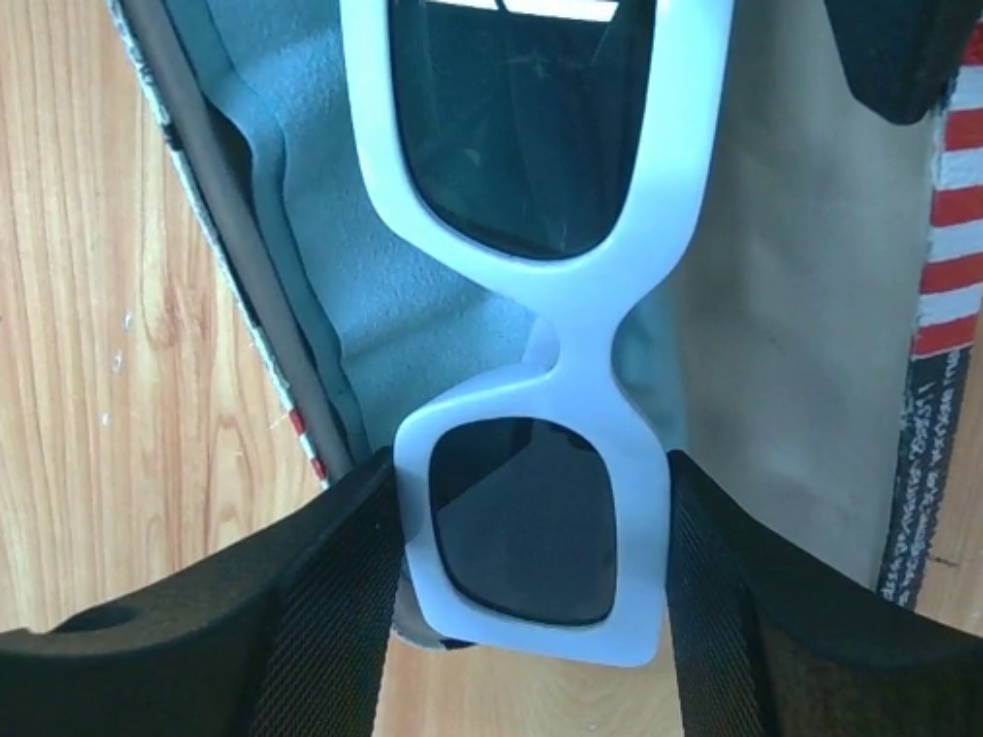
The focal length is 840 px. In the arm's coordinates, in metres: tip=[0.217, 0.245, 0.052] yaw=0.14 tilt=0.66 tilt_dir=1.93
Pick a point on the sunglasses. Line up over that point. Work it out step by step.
Sunglasses: pixel (590, 332)
Where the gripper would land: (533, 471)
Gap right in the picture ≈ 0.015 m
Gap up in the picture ≈ 0.031 m
Picture right, in the arm's axes = (cos(yaw), sin(yaw)) = (cos(0.14), sin(0.14)) = (0.990, 0.140)
Picture up, in the arm's axes = (-sin(yaw), cos(yaw)) = (-0.140, 0.990)
Move = gap right × picture right + gap up × picture up = 0.015 × (0.990, 0.140) + 0.031 × (-0.140, 0.990) = (0.011, 0.033) m
Goal = tip + move = (0.217, 0.245) + (0.011, 0.033) = (0.228, 0.278) m
Length of the move = √(0.011² + 0.033²) = 0.035 m
Lined up before the move (within 0.02 m)? 0.035 ≥ 0.02, so no
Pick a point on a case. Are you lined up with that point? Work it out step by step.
Case: pixel (958, 192)
Where the gripper would land: (533, 471)
Gap right in the picture ≈ 0.053 m
Gap up in the picture ≈ 0.050 m
Picture right, in the arm's axes = (cos(yaw), sin(yaw)) = (cos(0.14), sin(0.14)) = (0.990, 0.140)
Picture up, in the arm's axes = (-sin(yaw), cos(yaw)) = (-0.140, 0.990)
Move = gap right × picture right + gap up × picture up = 0.053 × (0.990, 0.140) + 0.050 × (-0.140, 0.990) = (0.045, 0.057) m
Goal = tip + move = (0.217, 0.245) + (0.045, 0.057) = (0.262, 0.302) m
Length of the move = √(0.045² + 0.057²) = 0.073 m
Lined up (within 0.02 m)? 0.073 ≥ 0.02, so no
